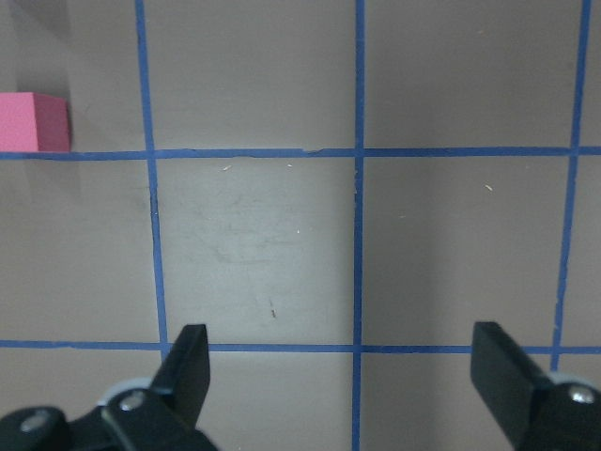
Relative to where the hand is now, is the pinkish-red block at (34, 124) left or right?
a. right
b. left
b.
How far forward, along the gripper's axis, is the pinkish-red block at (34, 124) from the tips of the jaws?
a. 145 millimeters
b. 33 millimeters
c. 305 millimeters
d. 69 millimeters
c.
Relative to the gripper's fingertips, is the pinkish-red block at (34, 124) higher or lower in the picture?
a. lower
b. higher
b.
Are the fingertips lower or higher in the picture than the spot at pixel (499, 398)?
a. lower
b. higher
b.
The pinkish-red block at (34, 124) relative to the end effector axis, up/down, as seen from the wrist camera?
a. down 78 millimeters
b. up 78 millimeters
b.
